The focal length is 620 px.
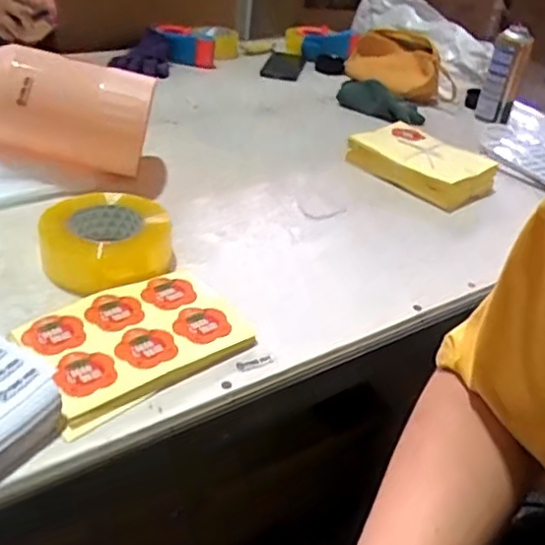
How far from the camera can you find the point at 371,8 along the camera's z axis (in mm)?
1725

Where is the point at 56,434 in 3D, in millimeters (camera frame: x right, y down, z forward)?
(-168, 126, 486)

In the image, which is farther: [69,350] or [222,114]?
[222,114]

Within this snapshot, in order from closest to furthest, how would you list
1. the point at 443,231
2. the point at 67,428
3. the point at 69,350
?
the point at 67,428, the point at 69,350, the point at 443,231

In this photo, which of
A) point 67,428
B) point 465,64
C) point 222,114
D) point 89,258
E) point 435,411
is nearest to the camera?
point 435,411

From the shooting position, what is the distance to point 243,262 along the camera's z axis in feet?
2.306

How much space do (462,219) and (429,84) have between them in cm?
45.7

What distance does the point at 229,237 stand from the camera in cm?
75.9

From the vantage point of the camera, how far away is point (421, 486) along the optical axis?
377mm

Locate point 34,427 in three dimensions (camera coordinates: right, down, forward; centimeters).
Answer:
(-17.9, 11.6, 46.9)

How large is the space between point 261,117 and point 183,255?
1.684 feet

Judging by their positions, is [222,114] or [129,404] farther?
[222,114]

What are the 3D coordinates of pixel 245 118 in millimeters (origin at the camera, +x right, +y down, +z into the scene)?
(-48, -276, 1107)

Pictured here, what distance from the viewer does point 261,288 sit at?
674 millimetres

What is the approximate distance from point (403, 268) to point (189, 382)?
35.1 cm

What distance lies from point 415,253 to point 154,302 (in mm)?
361

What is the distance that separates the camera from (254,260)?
71.3 cm

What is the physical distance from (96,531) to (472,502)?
1.463 feet

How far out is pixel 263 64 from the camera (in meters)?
1.354

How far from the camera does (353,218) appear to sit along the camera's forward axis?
818mm

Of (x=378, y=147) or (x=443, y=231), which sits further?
(x=378, y=147)

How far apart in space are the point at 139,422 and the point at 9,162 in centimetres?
49.3

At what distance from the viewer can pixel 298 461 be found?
81.8 centimetres
